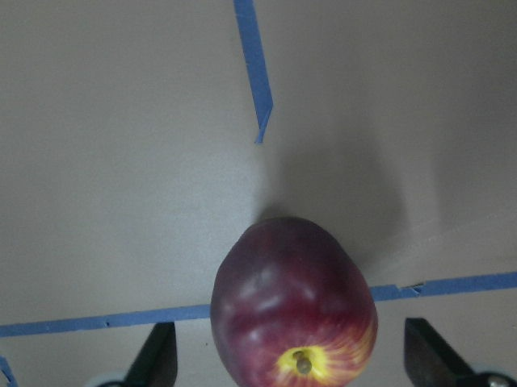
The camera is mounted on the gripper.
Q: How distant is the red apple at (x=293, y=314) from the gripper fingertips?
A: 9 millimeters.
